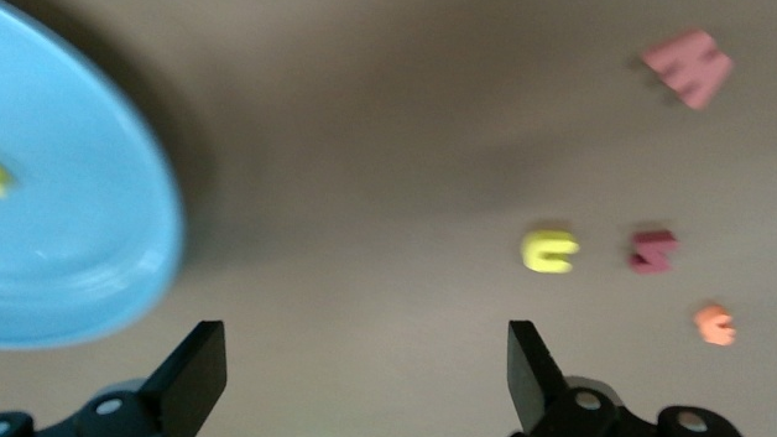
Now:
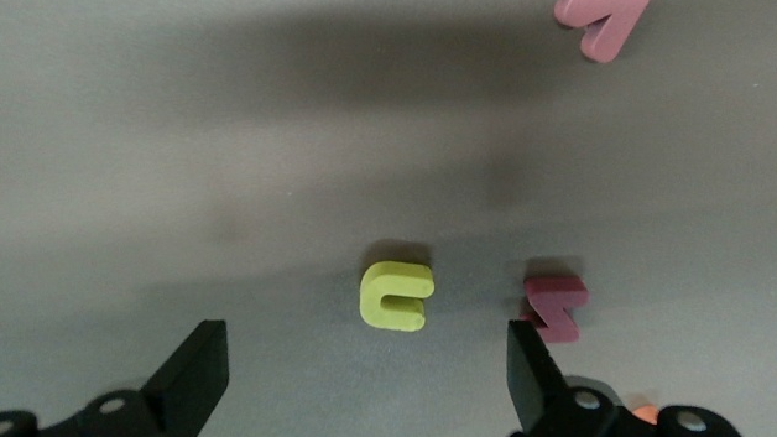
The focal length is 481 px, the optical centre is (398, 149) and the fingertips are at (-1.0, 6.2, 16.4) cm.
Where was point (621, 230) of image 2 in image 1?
[701, 201]
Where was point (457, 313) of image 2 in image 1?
[587, 258]
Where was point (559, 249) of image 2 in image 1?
[657, 215]
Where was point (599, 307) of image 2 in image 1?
[684, 249]
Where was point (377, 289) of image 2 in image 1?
[536, 249]
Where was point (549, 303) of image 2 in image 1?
[649, 250]
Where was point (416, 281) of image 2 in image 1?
[563, 243]
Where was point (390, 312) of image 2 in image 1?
[546, 262]
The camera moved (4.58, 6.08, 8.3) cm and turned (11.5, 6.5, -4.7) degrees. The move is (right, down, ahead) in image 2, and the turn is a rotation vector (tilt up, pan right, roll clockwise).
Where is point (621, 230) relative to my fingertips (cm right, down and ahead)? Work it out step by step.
Match in image 1: (701, 201)
Lens distortion: small
Without the rotation = (701, 201) rotated by (-11.5, -6.5, 4.7) degrees = (632, 318)
Shift in y = 318 - 230 = 88 px
Pixels from centre = 318 - 149 = 169 px
Depth = (focal length · move down - pixels from centre · move ahead) / shift = (481 · 6.08 - 169 · 8.3) / 88 = (2924.48 - 1402.7) / 88 = 1521.78 / 88 = 17.3 cm
Right of the camera = (x - centre x) · depth / focal length = (621 - 398) · 17.3 / 481 = 8.0 cm
Down from the camera = (y - centre y) · depth / focal length = (230 - 149) · 17.3 / 481 = 2.9 cm
From the fingertips = (right, down, depth) - fingertips = (8.0, 2.9, 17.3) - (-1.0, 6.2, 16.4) = (9.0, -3.3, 0.9) cm
Would the fingertips close on that exact spot? no
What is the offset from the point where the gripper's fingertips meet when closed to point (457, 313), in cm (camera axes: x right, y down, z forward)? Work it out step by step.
Match in image 1: (587, 258)
Lens distortion: small
Without the rotation = (587, 258) rotated by (-11.5, -6.5, 4.7) degrees = (524, 373)
Shift in x = 524 - 457 = 67 px
Pixels from centre = 524 - 398 = 126 px
Depth = (focal length · move right - pixels from centre · move ahead) / shift = (481 · 4.58 - 126 · 8.3) / 67 = (2202.98 - 1045.8) / 67 = 1157.18 / 67 = 17.3 cm
Right of the camera = (x - centre x) · depth / focal length = (457 - 398) · 17.3 / 481 = 2.1 cm
Down from the camera = (y - centre y) · depth / focal length = (313 - 149) · 17.3 / 481 = 5.9 cm
From the fingertips = (right, down, depth) - fingertips = (2.1, 5.9, 17.3) - (-1.0, 6.2, 16.4) = (3.1, -0.3, 0.9) cm
Would the fingertips close on that exact spot? maybe
